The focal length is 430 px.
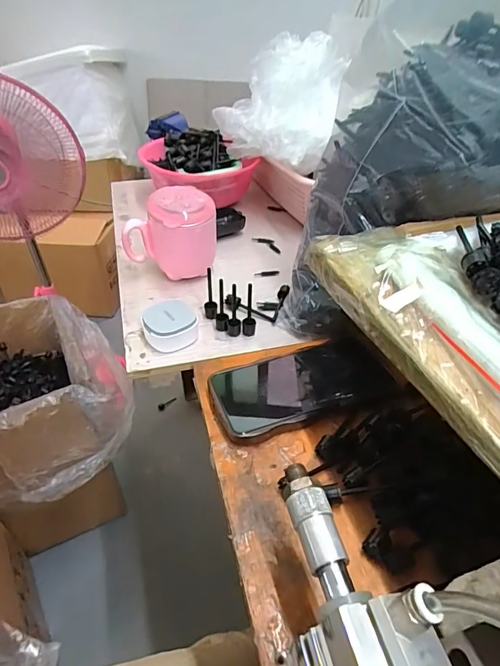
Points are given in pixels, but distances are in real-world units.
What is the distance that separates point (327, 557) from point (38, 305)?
90.9 centimetres

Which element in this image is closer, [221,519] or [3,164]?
[3,164]

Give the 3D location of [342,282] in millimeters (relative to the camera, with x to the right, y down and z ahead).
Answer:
(64, -35, 297)

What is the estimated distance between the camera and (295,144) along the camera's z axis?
1.878 feet

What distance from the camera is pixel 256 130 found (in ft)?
1.93

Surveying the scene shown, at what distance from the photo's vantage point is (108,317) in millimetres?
1617

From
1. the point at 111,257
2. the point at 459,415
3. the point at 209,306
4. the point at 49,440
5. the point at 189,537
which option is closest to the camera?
the point at 459,415

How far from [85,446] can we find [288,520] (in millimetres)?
632

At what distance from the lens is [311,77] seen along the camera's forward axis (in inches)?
21.32

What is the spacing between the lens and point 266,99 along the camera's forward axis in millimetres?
583

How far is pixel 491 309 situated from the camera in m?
0.25

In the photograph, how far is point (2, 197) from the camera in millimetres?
852

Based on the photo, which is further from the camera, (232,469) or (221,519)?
(221,519)

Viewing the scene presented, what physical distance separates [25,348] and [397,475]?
931 mm

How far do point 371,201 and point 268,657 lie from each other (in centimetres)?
34.0

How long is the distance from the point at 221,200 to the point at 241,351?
0.31 metres

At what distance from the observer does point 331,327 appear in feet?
1.47

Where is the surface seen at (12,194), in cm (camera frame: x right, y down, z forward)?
(-47.1, -27.5, 85.2)

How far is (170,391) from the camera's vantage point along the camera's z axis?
1.36m

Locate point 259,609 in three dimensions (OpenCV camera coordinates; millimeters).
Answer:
(6, 174, 270)

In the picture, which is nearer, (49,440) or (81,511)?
(49,440)

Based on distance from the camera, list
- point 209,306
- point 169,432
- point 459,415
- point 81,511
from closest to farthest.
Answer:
1. point 459,415
2. point 209,306
3. point 81,511
4. point 169,432

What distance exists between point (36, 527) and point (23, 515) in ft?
0.22
